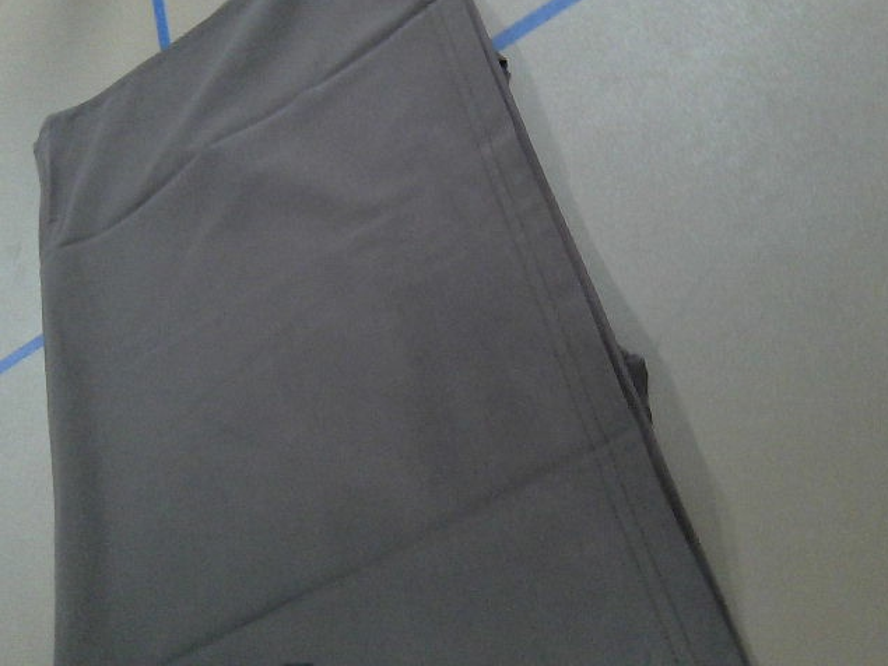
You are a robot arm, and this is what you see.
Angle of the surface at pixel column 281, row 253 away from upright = 89°
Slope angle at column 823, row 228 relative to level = 0°
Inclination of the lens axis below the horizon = 60°
